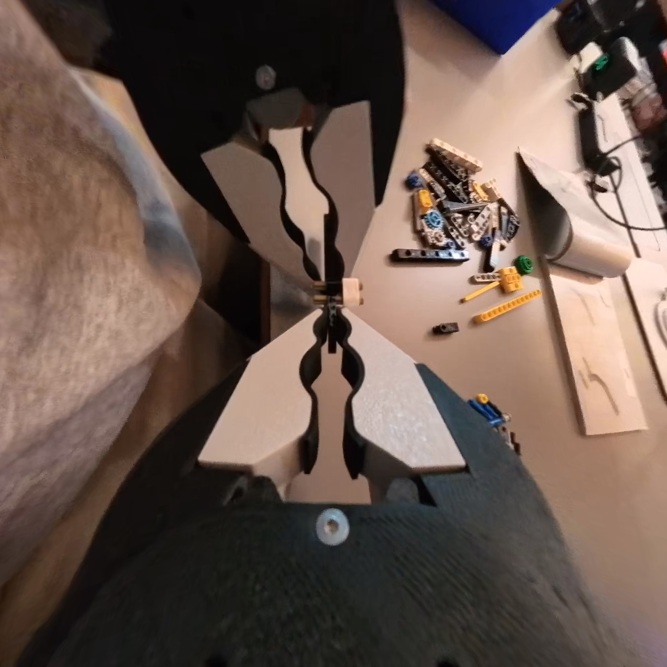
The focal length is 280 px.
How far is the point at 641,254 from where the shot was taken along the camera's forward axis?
45.5 cm

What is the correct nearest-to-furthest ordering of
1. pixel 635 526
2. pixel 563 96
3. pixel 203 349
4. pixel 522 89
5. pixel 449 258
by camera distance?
pixel 203 349
pixel 449 258
pixel 635 526
pixel 522 89
pixel 563 96

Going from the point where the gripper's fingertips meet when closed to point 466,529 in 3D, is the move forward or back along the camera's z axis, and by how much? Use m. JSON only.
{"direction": "back", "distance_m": 0.103}

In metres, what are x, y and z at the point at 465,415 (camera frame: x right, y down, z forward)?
(0.036, 0.022, 0.076)

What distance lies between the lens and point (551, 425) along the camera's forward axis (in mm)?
260

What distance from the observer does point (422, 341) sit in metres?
0.22

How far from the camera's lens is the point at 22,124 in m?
0.09

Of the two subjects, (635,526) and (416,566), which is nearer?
(416,566)

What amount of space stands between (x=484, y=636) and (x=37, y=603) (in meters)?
0.18

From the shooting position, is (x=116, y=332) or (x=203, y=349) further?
(x=203, y=349)

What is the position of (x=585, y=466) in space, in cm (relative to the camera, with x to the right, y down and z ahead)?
(23.9, 12.6, 26.6)

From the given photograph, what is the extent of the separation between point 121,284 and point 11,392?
45 millimetres

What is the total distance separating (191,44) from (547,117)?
22.08 inches

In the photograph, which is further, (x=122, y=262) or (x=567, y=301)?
(x=567, y=301)

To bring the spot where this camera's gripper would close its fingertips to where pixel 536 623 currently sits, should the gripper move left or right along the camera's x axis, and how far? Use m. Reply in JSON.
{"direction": "right", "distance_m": 0.029}

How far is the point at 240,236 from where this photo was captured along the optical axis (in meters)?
0.13

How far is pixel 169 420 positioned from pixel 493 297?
0.932ft

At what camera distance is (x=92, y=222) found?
0.10 m

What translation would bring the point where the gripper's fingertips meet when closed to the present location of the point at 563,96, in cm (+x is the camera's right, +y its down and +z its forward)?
(39.0, -38.8, 32.2)

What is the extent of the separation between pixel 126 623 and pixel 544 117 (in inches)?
24.99

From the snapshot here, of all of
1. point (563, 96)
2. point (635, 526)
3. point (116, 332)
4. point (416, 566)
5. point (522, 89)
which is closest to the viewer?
point (416, 566)

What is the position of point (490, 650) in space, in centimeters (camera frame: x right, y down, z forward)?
(2.1, 4.3, 3.8)

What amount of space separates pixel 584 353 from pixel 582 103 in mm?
493

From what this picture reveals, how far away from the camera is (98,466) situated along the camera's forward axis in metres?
0.13

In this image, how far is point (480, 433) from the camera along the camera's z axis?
2.80 inches

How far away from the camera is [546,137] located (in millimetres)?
408

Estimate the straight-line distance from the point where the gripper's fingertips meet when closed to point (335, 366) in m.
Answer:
0.05
